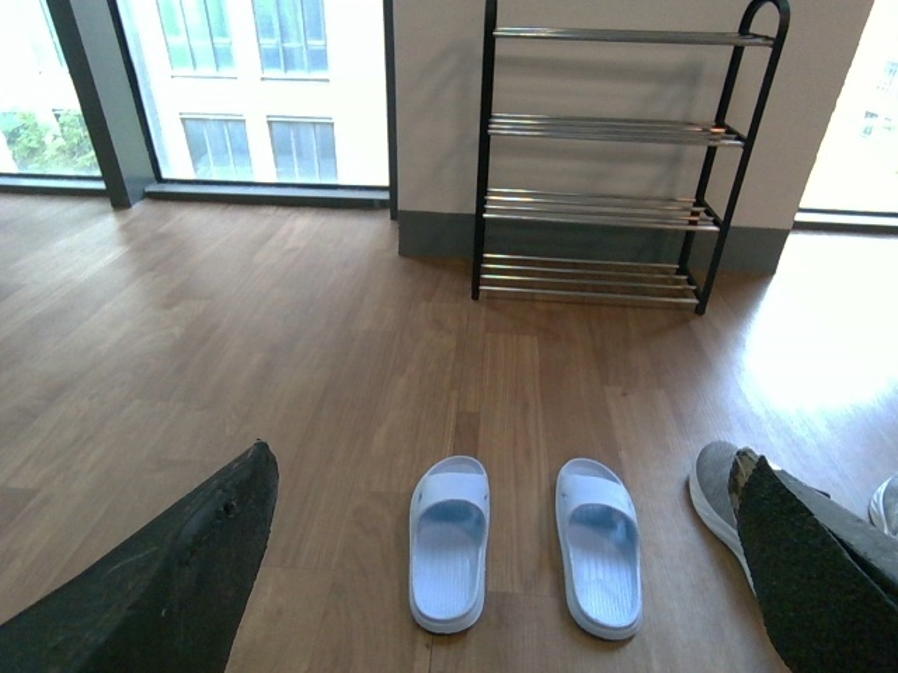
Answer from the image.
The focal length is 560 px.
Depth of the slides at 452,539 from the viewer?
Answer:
67.1cm
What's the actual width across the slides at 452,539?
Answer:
9.1cm
